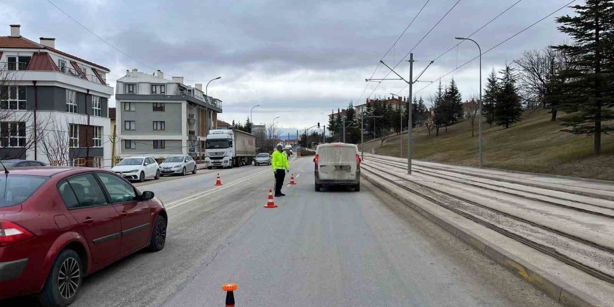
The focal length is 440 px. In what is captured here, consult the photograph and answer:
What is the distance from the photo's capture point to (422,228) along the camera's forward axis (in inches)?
368

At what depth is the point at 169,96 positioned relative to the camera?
64125 mm

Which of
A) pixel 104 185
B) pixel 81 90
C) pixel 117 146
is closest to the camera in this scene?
pixel 104 185

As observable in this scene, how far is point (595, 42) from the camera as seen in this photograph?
27.6m

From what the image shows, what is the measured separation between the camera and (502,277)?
5699 millimetres

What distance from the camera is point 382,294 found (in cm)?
495

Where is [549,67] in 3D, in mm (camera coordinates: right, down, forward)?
(38296, -13572, 68875)

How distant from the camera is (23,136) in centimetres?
2578

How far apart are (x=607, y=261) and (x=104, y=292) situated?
22.0 feet

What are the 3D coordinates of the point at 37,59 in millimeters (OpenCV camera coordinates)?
(-21382, -7483, 34688)

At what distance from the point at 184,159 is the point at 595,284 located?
3014 cm

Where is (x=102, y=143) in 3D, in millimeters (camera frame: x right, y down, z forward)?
(-19224, -971, 41156)

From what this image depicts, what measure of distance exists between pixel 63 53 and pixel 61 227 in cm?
3868

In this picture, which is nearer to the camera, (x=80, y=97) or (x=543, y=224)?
(x=543, y=224)

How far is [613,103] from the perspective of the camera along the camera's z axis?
87.2ft

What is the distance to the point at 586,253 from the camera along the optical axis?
265 inches

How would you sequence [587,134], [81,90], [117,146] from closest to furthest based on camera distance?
[587,134] < [81,90] < [117,146]

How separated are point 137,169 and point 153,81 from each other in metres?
45.0

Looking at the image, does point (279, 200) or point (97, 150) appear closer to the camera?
point (279, 200)

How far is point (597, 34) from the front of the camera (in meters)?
27.8

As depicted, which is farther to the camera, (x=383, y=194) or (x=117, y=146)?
(x=117, y=146)

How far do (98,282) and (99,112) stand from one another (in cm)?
4024

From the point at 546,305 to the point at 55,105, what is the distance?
3765 cm
